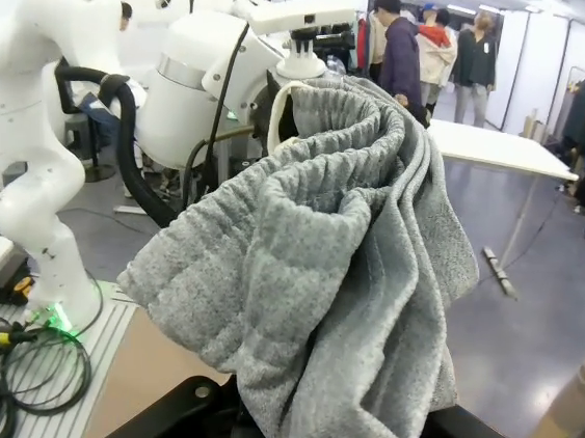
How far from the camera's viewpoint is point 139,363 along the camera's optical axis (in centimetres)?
58.3

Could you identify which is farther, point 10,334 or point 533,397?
point 533,397

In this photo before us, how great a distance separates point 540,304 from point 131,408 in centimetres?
228.8

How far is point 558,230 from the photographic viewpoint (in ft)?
8.861

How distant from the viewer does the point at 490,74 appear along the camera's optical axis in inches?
143.03

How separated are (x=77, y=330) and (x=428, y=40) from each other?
12.279ft

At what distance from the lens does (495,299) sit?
6.476 ft

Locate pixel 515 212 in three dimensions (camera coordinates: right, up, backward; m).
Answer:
(1.966, 0.070, -2.936)

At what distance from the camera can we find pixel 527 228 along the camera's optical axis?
2703 millimetres

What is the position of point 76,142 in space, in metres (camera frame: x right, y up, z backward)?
(-2.137, 0.762, -3.267)

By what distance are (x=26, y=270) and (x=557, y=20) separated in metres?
5.799

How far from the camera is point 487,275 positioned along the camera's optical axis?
2.162m

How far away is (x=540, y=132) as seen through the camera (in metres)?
3.828

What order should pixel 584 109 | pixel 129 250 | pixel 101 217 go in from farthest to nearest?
pixel 584 109, pixel 101 217, pixel 129 250

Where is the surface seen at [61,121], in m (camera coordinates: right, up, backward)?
(-2.142, 0.908, -2.975)

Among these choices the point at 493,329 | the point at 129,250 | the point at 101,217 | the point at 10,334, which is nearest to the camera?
the point at 10,334

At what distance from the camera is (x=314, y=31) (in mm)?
251

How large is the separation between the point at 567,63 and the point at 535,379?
13.746ft

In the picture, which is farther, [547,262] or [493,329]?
[547,262]

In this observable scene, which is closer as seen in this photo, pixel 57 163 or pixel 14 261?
pixel 57 163

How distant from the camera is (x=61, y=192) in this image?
0.679 metres

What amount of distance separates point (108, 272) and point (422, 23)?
11.692 ft

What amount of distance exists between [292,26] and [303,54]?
0.030 metres
